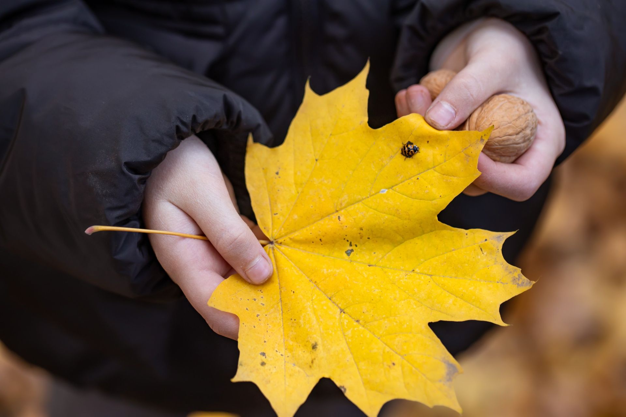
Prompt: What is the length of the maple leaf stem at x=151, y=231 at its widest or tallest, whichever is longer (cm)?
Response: Around 9.0 centimeters

